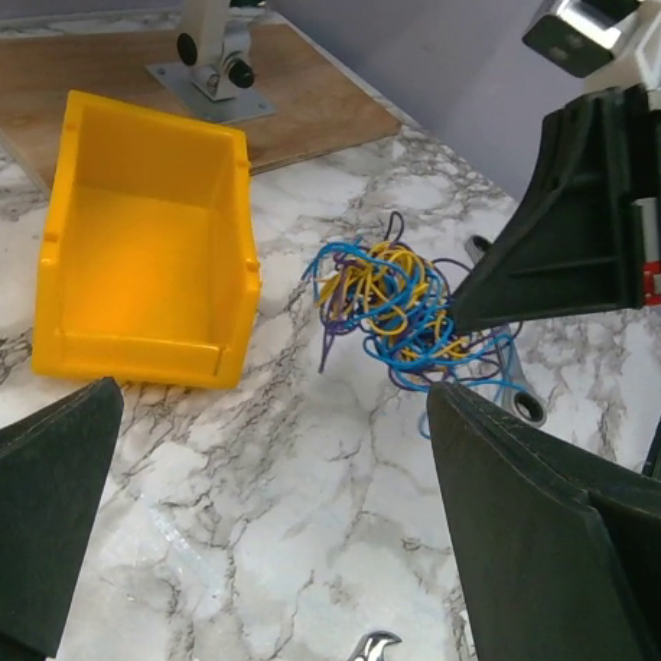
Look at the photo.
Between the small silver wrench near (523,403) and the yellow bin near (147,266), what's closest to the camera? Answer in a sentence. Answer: From the camera's viewpoint, the closer of the small silver wrench near (523,403) and the yellow bin near (147,266) is the yellow bin.
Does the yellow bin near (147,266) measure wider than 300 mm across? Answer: Nope
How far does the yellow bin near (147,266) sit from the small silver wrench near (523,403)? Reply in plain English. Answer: Straight-line distance, the small silver wrench near (523,403) to the yellow bin near (147,266): 32.6 cm.
